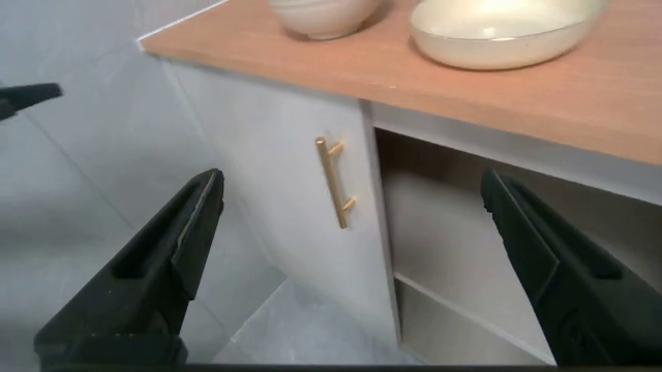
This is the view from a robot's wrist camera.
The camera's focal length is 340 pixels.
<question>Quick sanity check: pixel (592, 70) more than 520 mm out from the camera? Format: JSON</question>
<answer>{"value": false}</answer>
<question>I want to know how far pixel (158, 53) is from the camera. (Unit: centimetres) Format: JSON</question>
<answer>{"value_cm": 51.9}</answer>
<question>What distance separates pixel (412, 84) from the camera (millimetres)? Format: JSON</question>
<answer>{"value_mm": 267}</answer>
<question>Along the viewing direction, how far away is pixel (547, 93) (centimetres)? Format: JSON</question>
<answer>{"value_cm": 22.8}</answer>
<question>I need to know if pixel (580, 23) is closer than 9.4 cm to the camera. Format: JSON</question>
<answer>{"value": false}</answer>
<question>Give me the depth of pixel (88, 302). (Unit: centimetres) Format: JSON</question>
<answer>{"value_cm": 6.6}</answer>
